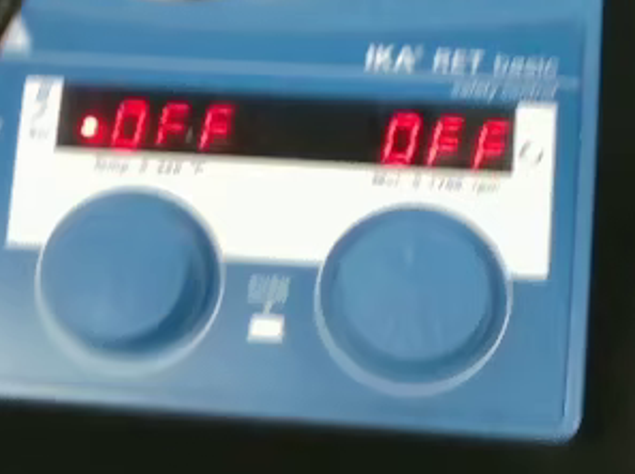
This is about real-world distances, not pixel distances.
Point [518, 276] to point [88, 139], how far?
Roughly 10.3 cm in a straight line.
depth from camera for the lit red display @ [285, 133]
Looks like 30.2 cm.
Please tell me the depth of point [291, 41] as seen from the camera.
The camera is 31.0 cm from point [291, 41].
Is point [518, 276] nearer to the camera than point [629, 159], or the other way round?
Point [518, 276] is in front.
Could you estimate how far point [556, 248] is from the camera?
It's about 29.0 cm away.
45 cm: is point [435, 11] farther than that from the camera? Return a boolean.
False
